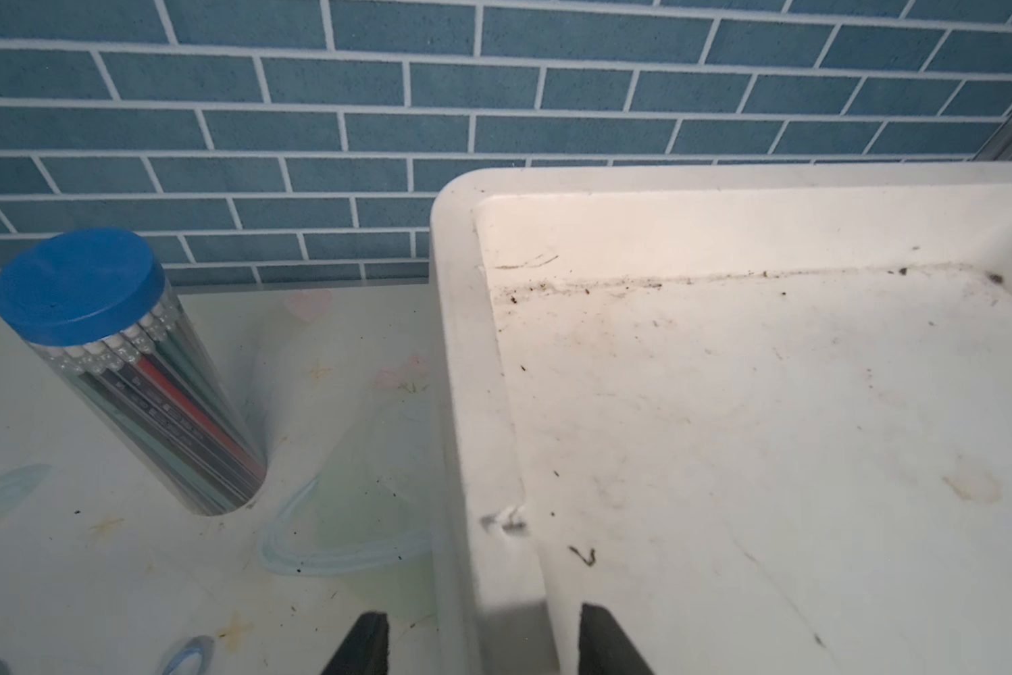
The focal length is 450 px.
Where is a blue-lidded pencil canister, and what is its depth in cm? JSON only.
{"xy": [83, 296], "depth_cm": 21.6}
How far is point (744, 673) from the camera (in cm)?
10.1
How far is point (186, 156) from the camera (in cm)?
42.4
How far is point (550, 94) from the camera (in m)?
0.422
